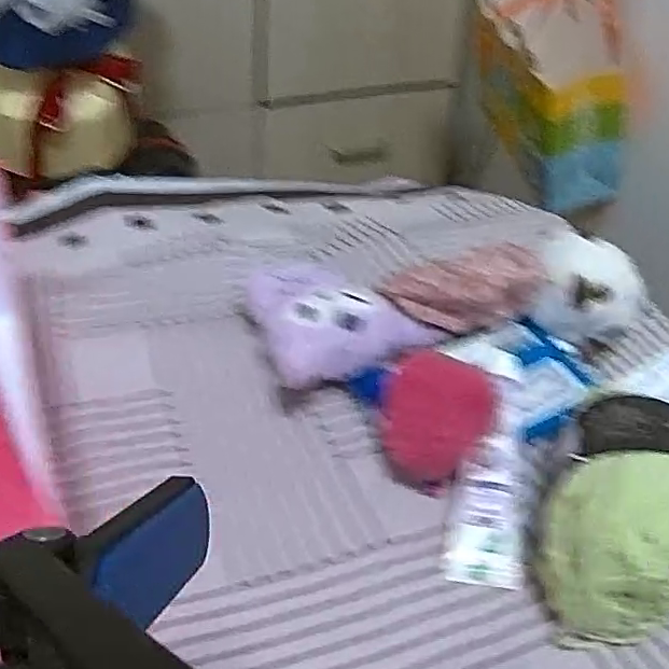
Looking at the red pompom at (437, 405), how wide is it?
[A] 2.0 inches
[B] 3.0 inches
[C] 1.3 inches
Answer: A
What's the camera's distance to the light-green yarn skein at (617, 575)?
[A] 11.9 inches
[B] 20.8 inches
[C] 6.8 inches
[D] 36.5 inches
Answer: A
Please tell me the depth of the red pompom at (437, 405) as seen from the camera.
[A] 7.5 inches
[B] 14.9 inches
Answer: B
From where this photo was taken, how far away is the purple plush at (323, 332)?
[A] 16.7 inches
[B] 23.9 inches
[C] 8.2 inches
[D] 11.7 inches
Answer: A
